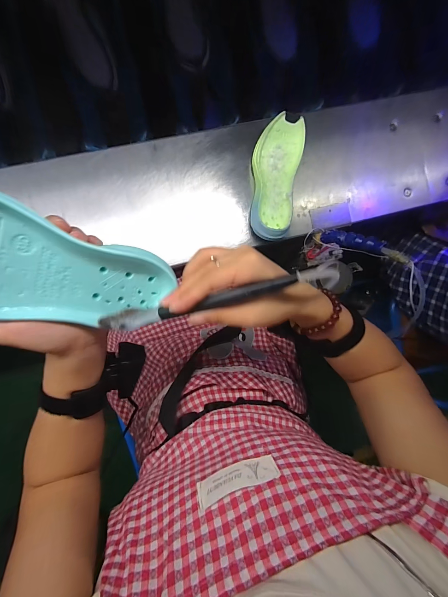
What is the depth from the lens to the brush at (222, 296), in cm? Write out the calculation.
Opposite edges: (100, 326), (339, 271)
True span across the view ≈ 20.3 cm
Apparent span = √((339 − 100)² + (326 − 271)²) = 245 px
Focal length ≈ 260 px
Distance = focal length × true span / apparent span = 260 × 20.3 / 245 = 21.5 cm
